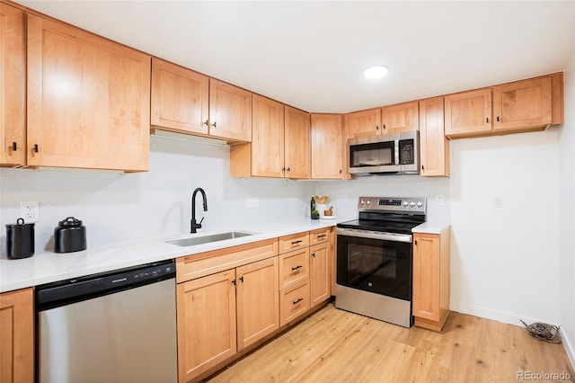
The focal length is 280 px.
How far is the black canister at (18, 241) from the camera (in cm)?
151.2
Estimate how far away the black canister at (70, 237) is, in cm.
165.4
